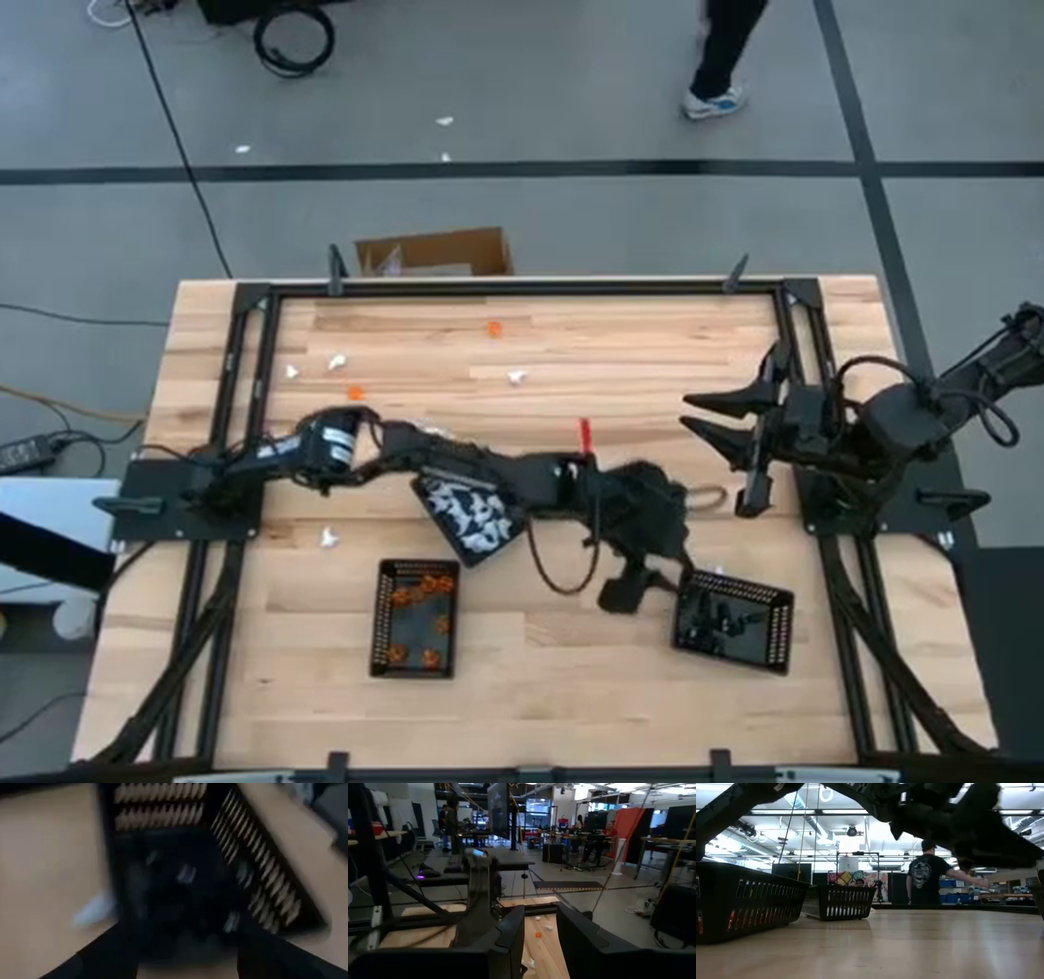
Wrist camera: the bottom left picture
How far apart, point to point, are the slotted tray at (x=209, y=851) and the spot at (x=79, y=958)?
184 mm

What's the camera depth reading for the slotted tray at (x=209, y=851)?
243 mm

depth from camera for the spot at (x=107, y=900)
209 mm

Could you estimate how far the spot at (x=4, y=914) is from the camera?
193 mm

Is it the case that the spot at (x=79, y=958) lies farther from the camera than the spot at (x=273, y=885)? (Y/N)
N

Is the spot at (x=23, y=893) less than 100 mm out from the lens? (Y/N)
N

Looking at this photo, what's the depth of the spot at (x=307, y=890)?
171 mm

